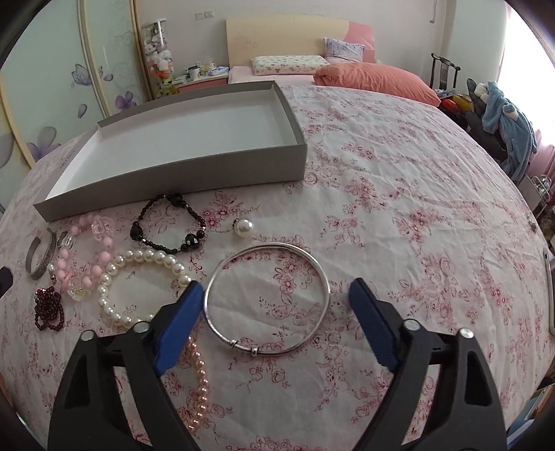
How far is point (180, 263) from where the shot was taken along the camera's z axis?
0.399 ft

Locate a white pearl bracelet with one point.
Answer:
(138, 284)

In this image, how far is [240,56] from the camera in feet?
4.998

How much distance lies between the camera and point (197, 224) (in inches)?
5.83

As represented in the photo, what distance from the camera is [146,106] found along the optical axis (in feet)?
0.855

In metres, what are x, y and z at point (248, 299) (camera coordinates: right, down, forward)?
(-0.016, 0.042, 0.115)

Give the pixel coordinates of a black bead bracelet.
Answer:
(166, 228)

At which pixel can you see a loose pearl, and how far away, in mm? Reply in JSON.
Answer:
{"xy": [243, 227], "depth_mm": 136}

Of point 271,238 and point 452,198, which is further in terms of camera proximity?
point 452,198

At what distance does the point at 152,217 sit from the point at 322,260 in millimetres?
134

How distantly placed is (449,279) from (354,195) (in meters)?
0.102

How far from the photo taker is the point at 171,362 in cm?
6.2

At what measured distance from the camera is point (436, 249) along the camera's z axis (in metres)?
0.131

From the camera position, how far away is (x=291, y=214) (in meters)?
0.153

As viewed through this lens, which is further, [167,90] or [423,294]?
[167,90]

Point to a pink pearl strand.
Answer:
(199, 378)

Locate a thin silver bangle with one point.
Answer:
[267,298]

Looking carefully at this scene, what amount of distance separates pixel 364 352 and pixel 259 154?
142mm

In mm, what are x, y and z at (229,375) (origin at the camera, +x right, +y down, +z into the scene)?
(-25, 78, 88)

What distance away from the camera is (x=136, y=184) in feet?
0.477

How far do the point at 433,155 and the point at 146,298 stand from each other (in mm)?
334

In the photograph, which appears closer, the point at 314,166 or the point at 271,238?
the point at 271,238
